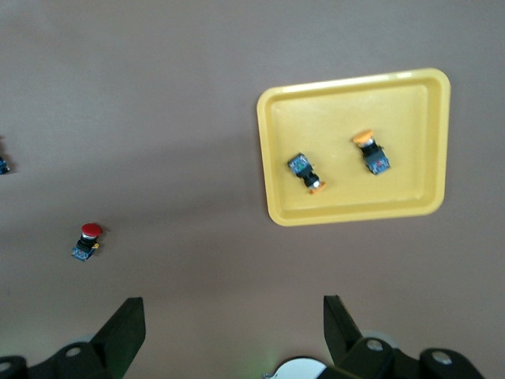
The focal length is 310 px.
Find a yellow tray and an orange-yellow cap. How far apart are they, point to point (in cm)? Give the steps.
Yellow tray: pixel (312, 118), depth: about 57.0 cm
Orange-yellow cap: pixel (360, 138), depth: about 55.0 cm
Offset across the image: about 9.1 cm
Depth offset = 57.0 - 55.0 = 2.0 cm
Distance = sqrt(offset across the image^2 + depth offset^2) = sqrt(9.1^2 + 2.0^2) = 9.3 cm
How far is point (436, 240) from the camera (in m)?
0.62
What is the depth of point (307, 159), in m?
0.58
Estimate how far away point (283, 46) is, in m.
0.54
